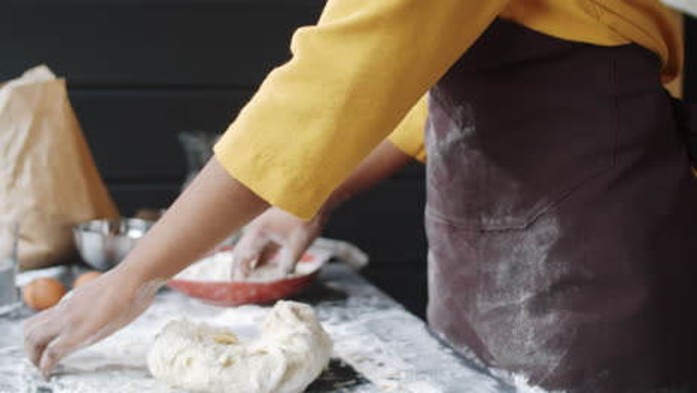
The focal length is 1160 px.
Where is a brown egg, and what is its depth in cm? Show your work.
Location: (42, 294)
Endpoints: (23, 295), (64, 289)
Size in pixels = √((64 − 23)² + (295 − 289)²) = 41 px
True size ≈ 5.9 cm
Distance = focal length × true size ÷ size in pixels = 1160 × 5.9 ÷ 41 = 166.9 cm
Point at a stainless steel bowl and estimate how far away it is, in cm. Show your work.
Location: (107, 240)
Endpoints: (78, 249), (154, 224)
Size in pixels = √((154 − 78)² + (249 − 224)²) = 80 px
True size ≈ 12.5 cm
Distance = focal length × true size ÷ size in pixels = 1160 × 12.5 ÷ 80 = 181.2 cm
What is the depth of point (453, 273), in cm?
147.5
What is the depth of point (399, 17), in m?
1.164
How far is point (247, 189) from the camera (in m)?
1.191
